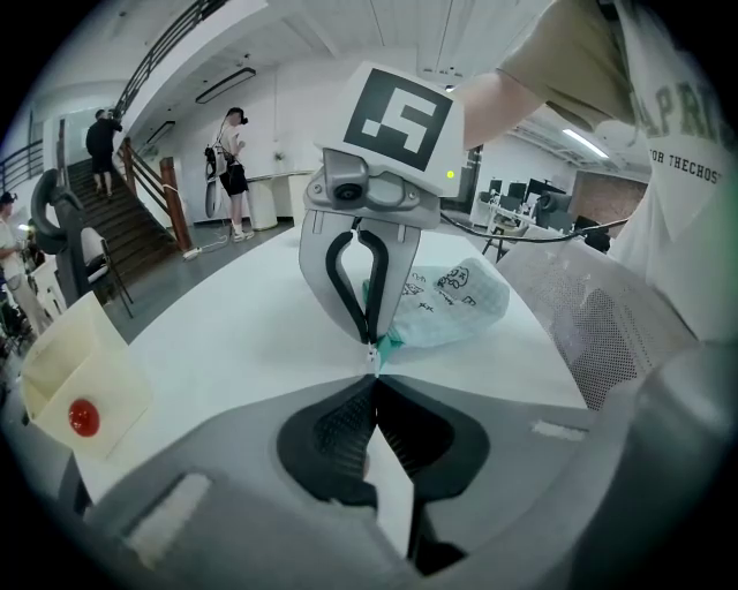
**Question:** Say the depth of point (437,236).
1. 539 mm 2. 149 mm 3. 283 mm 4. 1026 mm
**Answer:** 1

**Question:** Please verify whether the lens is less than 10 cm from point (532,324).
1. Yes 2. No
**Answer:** 2

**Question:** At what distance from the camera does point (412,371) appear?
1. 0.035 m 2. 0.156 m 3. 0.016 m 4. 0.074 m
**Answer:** 2

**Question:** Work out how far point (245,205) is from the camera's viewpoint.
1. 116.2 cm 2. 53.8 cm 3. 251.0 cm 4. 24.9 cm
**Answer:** 3

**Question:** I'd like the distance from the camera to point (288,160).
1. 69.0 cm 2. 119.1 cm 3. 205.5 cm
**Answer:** 3

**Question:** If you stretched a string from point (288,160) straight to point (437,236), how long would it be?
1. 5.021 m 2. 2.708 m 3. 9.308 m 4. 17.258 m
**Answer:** 2

